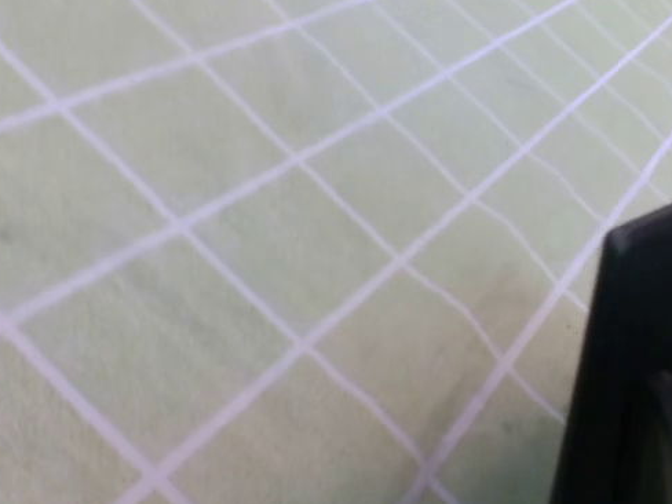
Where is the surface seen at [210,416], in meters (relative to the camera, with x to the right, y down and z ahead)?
(-0.024, 0.032, 0.161)

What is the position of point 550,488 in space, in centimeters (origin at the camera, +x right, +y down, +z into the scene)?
(5.0, 5.6, 19.4)

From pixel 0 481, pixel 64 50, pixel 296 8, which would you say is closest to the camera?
pixel 0 481

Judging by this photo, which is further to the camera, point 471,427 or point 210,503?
point 471,427

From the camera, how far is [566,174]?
28.7cm

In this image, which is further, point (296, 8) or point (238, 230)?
point (296, 8)

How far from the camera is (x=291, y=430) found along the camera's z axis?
168 mm

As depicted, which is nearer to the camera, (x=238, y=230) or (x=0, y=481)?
(x=0, y=481)

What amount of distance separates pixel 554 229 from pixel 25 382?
17.1cm

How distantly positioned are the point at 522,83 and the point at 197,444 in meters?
0.21

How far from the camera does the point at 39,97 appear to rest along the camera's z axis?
0.625 feet

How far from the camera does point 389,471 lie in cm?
17.3

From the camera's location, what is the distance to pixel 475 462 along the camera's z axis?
18.8cm

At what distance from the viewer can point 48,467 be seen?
0.462 ft

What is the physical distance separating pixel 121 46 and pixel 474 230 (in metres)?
0.11

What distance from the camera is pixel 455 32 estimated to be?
1.023 ft

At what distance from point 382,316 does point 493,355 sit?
1.32 inches

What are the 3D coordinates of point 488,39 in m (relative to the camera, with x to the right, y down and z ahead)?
(0.059, -0.083, 0.322)

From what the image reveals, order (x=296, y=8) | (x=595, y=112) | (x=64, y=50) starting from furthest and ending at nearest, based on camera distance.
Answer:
(x=595, y=112)
(x=296, y=8)
(x=64, y=50)

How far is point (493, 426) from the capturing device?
0.20 meters

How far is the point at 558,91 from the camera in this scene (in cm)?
32.6

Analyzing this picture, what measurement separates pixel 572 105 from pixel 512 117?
4.4 cm

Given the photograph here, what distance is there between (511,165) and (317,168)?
3.18 inches
